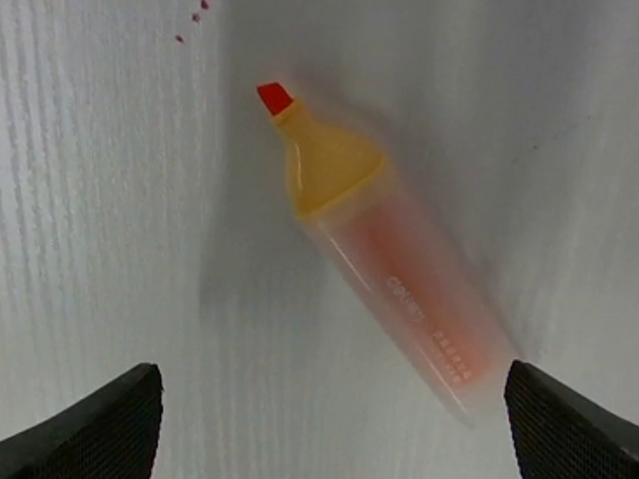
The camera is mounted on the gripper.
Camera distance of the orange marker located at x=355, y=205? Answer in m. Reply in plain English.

The orange marker located at x=355, y=205 has a depth from the camera of 0.147 m.

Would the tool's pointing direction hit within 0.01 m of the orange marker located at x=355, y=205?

No

